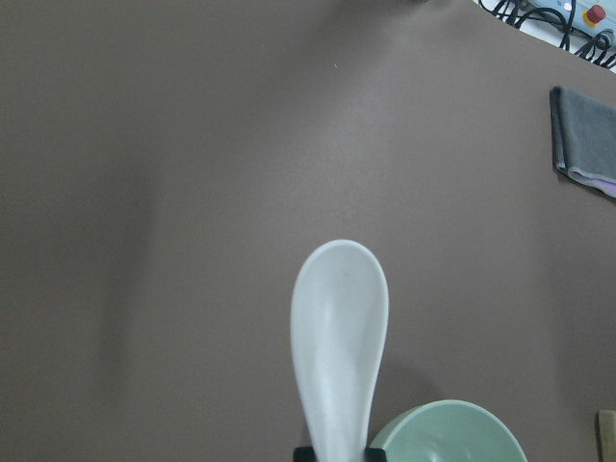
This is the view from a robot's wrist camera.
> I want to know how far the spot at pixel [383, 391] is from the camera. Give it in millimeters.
352
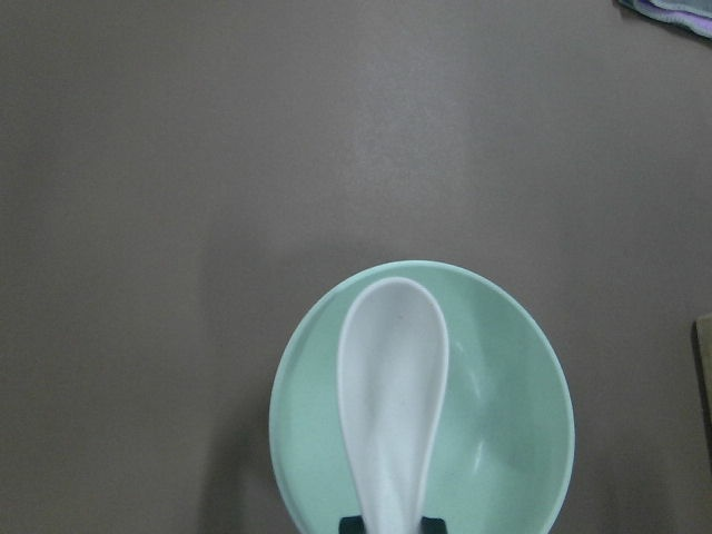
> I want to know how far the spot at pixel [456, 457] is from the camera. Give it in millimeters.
264
